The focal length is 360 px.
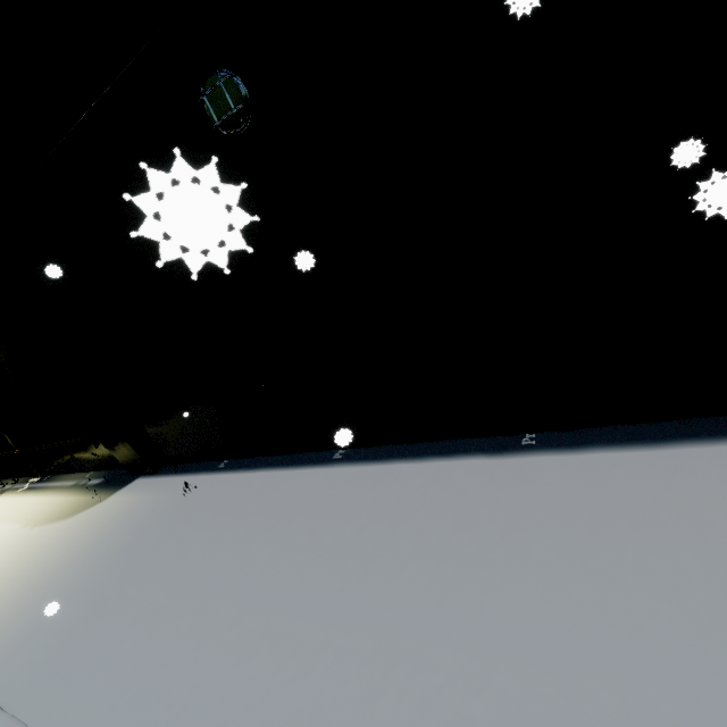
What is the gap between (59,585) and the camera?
17.8 ft

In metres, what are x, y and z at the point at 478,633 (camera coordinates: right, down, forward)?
(0.83, 1.94, 2.62)

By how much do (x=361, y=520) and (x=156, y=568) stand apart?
9.83 feet

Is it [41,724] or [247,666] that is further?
[41,724]

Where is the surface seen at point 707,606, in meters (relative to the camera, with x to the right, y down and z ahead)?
(2.12, 1.49, 2.24)

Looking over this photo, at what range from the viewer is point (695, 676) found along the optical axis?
201 cm

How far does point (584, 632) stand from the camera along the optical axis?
2.38 m

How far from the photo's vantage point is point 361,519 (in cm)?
401

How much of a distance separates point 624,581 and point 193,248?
3.31 metres

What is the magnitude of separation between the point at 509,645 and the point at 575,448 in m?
1.95

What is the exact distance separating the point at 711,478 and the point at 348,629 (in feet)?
10.3

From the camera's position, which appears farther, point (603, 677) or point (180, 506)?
point (180, 506)

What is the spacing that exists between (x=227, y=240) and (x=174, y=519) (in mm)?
6269

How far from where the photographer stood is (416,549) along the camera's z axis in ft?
11.2

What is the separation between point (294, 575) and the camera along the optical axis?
3754mm

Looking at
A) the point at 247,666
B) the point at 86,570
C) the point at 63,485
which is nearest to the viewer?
the point at 247,666

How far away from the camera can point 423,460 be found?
4414mm

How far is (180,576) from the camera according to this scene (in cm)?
446

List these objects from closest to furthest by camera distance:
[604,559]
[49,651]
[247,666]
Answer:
[604,559]
[247,666]
[49,651]

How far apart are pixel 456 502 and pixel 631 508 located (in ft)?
4.77

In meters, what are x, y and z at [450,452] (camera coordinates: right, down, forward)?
(1.04, 1.06, 4.33)

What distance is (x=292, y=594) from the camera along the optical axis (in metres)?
3.56
